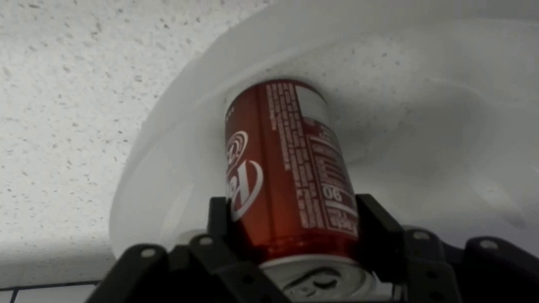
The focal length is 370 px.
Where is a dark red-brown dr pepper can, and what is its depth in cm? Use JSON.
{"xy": [292, 205], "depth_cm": 13.7}
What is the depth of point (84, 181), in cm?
25.1
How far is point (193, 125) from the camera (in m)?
0.204
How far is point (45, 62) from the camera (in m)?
0.182
